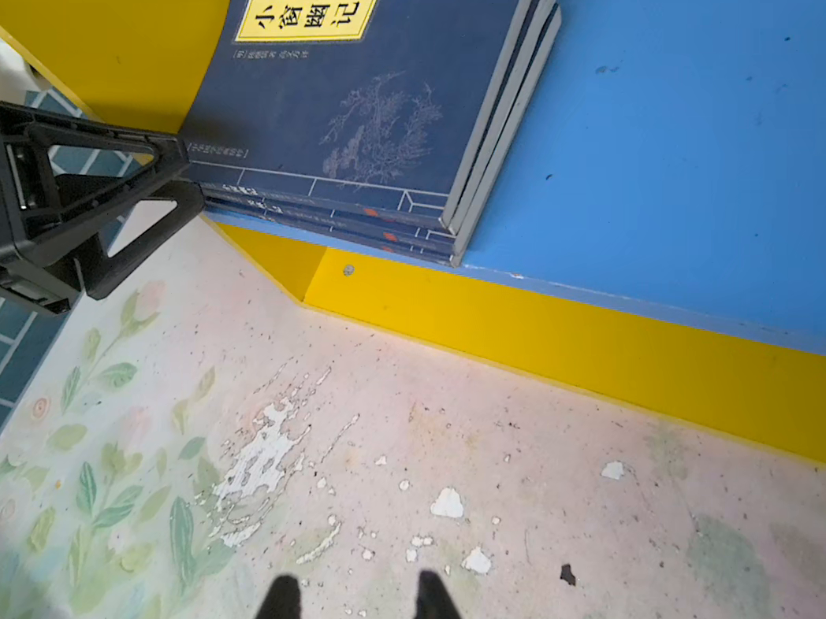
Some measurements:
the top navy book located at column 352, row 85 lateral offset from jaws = right 0.007 m
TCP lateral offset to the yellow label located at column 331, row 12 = left 0.004 m
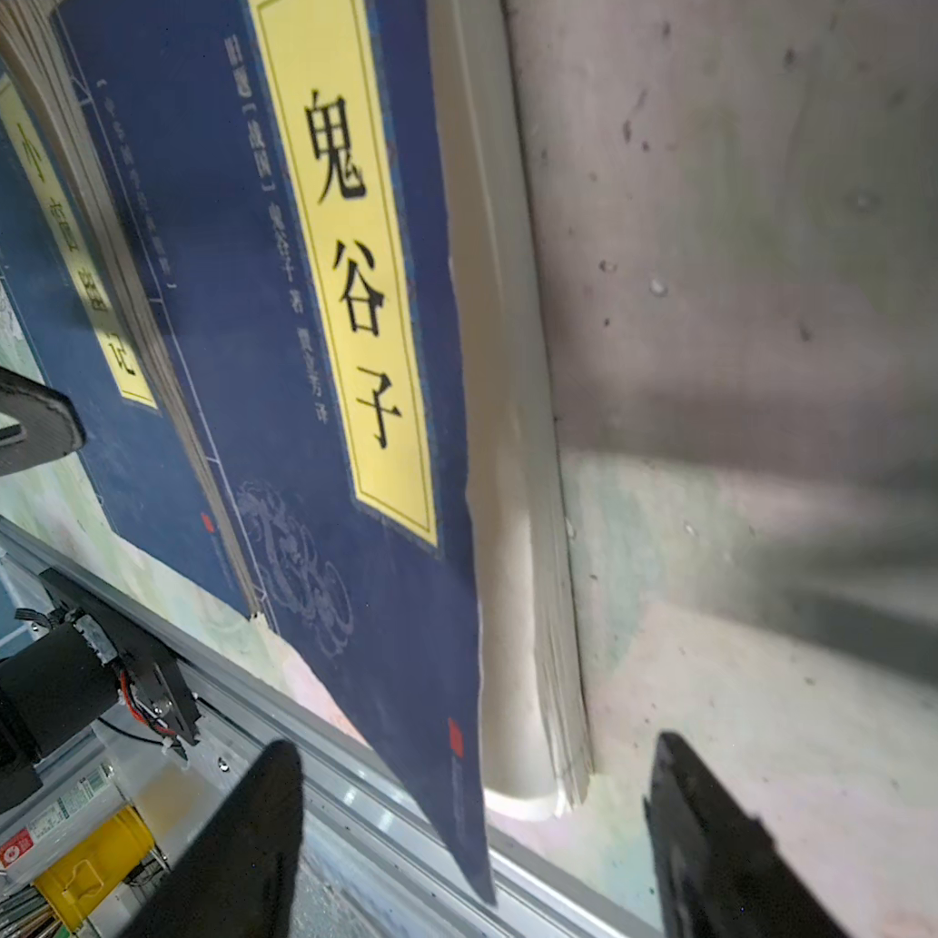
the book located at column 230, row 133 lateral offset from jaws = left 0.044 m
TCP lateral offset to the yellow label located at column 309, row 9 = left 0.022 m
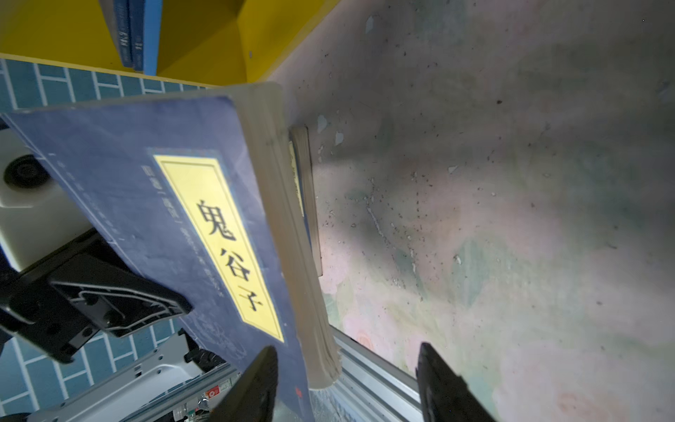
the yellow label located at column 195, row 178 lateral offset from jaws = left 0.047 m
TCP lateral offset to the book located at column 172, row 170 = left 0.057 m
